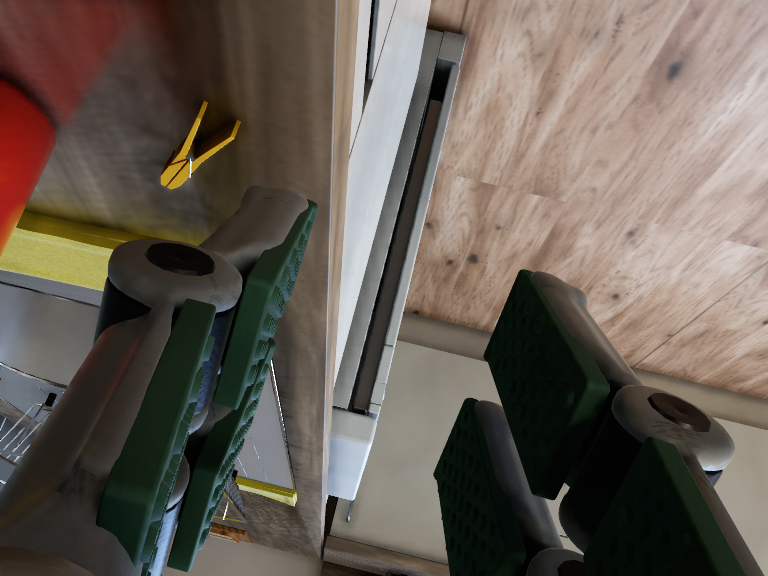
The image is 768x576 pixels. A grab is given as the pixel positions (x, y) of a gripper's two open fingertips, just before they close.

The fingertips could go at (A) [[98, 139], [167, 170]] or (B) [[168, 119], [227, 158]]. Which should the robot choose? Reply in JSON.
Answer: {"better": "B", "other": "finger_hits_object"}

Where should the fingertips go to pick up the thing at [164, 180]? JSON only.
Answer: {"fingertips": [[160, 129], [229, 164]]}

